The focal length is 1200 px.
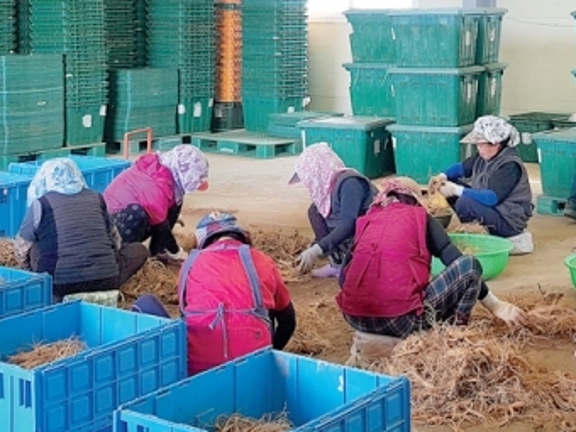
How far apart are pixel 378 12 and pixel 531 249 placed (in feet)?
13.4

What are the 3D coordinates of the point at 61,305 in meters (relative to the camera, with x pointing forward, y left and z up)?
(4.97, 0.93, -0.37)

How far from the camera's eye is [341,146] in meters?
11.8

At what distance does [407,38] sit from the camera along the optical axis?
36.2 ft

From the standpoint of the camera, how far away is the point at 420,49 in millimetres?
10977

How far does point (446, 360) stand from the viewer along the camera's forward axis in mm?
5240

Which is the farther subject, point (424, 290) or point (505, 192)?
point (505, 192)

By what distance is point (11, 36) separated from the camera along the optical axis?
42.0 ft

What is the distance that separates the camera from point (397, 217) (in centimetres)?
564

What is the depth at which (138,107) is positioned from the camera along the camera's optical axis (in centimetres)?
1381

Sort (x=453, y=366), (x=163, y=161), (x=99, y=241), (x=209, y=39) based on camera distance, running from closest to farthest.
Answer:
(x=453, y=366)
(x=99, y=241)
(x=163, y=161)
(x=209, y=39)

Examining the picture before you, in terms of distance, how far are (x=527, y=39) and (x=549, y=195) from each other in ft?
13.0

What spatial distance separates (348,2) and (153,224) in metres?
8.74

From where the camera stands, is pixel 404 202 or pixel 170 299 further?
pixel 170 299

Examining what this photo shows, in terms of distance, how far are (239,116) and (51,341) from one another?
10.3 meters

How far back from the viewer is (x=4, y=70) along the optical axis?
39.7ft

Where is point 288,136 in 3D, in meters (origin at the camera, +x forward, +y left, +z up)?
(14.01, -0.01, 0.93)

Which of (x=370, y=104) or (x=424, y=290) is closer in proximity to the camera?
(x=424, y=290)

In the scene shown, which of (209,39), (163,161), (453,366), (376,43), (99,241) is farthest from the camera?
(209,39)

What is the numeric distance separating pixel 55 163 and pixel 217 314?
6.02ft

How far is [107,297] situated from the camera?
615 centimetres

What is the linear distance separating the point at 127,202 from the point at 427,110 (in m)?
4.34

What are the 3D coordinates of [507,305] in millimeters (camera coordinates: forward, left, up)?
(6030, -1114, -456)
